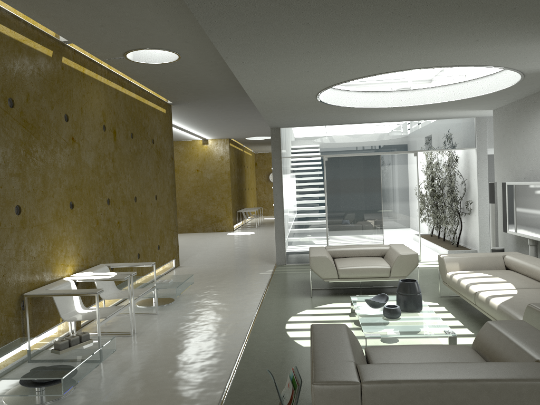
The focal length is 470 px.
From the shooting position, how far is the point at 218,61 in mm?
6390

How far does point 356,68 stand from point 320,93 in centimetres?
114

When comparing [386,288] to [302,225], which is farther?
[302,225]

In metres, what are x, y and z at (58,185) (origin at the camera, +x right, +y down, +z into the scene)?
(-2.31, -0.18, 5.11)

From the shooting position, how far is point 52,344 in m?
4.00

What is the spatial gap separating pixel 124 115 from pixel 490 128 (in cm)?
663

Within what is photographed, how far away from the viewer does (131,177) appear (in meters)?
7.24

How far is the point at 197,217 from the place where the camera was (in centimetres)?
1664

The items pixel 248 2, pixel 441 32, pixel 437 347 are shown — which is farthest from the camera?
pixel 441 32

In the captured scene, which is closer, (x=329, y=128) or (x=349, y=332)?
(x=349, y=332)

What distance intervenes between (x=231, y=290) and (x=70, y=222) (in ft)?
8.87

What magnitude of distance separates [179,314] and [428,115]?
5.56m

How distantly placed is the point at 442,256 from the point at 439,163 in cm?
533

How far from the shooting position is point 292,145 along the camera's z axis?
9.16 m

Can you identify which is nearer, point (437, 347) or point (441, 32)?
point (437, 347)

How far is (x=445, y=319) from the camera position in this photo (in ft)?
17.1

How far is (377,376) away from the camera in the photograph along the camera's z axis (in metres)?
2.38

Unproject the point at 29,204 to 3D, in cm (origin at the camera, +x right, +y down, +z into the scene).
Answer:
(-235, 2, 457)

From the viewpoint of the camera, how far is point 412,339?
15.1 feet

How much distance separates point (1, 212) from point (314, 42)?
3.09 meters

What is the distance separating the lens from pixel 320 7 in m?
3.00

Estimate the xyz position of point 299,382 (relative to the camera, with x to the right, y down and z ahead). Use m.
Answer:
(0.20, 1.19, 3.10)

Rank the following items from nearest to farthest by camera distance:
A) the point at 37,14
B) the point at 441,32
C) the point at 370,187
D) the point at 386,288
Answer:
the point at 441,32 → the point at 37,14 → the point at 386,288 → the point at 370,187
